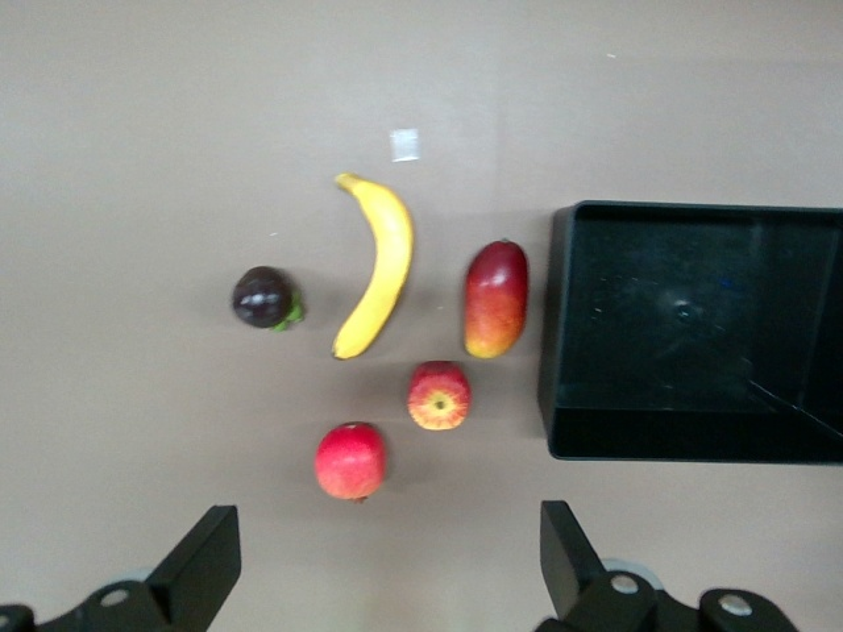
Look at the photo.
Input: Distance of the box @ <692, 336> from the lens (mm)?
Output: It's 558mm away.
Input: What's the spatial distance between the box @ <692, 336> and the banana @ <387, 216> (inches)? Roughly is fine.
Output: Approximately 14in.
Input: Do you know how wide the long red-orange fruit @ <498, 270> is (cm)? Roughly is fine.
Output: Around 6cm across.
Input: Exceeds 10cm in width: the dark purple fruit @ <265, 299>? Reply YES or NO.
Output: NO
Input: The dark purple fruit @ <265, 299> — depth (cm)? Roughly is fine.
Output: Looks like 49cm.
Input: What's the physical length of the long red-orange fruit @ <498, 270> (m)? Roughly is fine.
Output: I'd put the long red-orange fruit @ <498, 270> at 0.11m.
